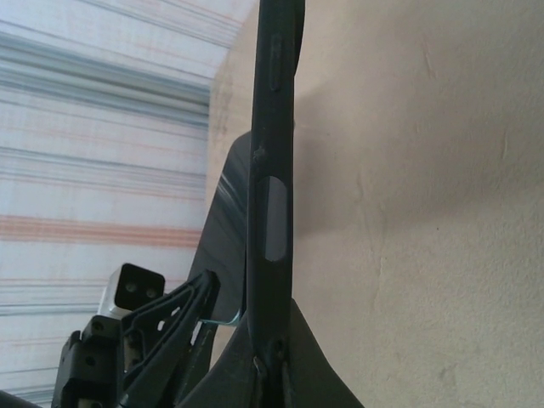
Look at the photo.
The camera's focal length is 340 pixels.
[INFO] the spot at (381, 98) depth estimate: 0.20 meters.
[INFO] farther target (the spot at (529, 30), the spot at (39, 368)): The spot at (39, 368).
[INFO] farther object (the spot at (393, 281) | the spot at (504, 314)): The spot at (393, 281).
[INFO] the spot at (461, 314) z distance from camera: 0.14 meters.
